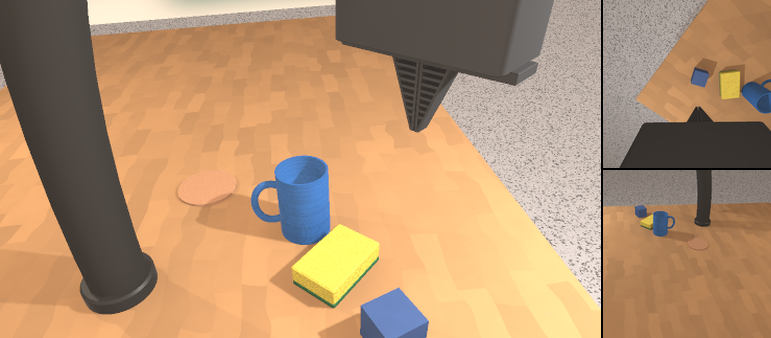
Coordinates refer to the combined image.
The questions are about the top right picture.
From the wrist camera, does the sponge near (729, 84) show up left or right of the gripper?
Right.

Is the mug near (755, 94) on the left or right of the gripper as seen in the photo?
Right.

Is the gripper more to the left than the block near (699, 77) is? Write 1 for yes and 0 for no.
1

